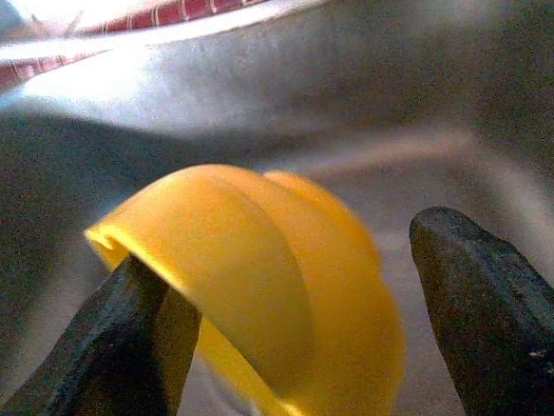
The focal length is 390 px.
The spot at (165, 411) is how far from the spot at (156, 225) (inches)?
1.4 in

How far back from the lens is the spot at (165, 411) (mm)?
71 mm

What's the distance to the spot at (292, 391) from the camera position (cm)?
7.4 cm

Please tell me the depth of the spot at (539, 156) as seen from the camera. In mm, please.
223 mm

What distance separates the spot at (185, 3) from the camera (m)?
0.216 m

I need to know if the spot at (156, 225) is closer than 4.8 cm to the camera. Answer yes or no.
No

